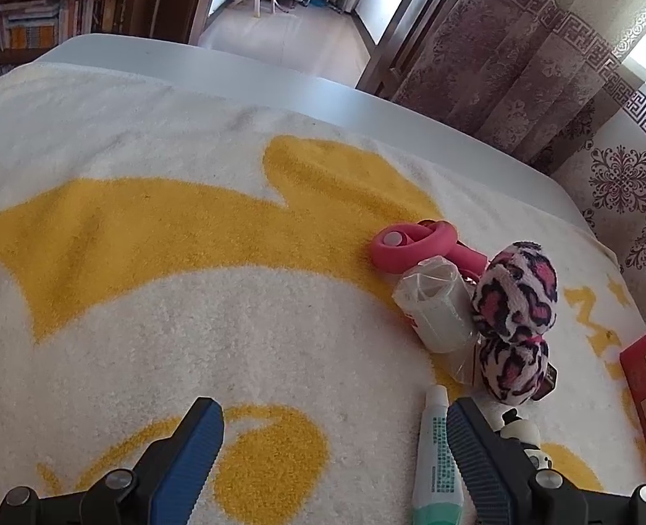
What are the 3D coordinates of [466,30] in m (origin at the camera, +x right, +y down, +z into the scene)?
(0.223, -0.379, 0.497)

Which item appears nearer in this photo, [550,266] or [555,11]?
[550,266]

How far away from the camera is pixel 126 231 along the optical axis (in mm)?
186

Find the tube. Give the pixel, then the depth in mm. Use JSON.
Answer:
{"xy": [436, 485], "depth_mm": 141}

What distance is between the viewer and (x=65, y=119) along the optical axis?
0.747 feet

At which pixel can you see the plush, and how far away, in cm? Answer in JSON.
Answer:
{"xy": [514, 318], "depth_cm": 16.3}

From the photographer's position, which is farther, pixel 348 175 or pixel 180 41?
pixel 180 41

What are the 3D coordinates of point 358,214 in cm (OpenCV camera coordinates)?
(2.5, -3.4, 26.5)

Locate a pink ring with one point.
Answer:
(409, 246)

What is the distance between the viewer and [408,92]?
2.016ft

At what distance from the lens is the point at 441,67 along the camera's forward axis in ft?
1.816

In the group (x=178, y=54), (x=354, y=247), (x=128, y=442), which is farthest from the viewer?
(x=178, y=54)

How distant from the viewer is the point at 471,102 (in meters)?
0.537

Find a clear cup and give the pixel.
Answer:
(430, 309)

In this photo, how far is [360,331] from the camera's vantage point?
0.198 metres

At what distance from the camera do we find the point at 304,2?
10.909ft

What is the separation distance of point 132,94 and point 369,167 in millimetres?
216

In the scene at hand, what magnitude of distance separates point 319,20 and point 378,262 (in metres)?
3.918

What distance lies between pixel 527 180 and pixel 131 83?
508mm

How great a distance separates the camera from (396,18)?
1.298 metres

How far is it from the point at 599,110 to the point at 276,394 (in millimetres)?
786
